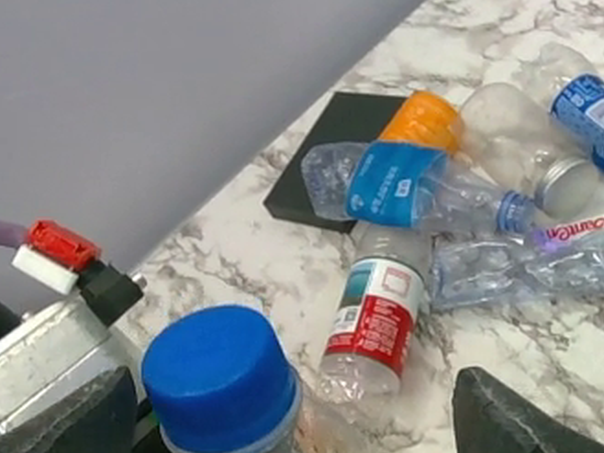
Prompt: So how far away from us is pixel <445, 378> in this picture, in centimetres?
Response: Pixel <445, 378> sits about 55.5 cm away.

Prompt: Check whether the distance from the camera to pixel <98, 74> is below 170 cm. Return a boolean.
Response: True

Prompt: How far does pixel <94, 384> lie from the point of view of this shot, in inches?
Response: Around 5.2 in.

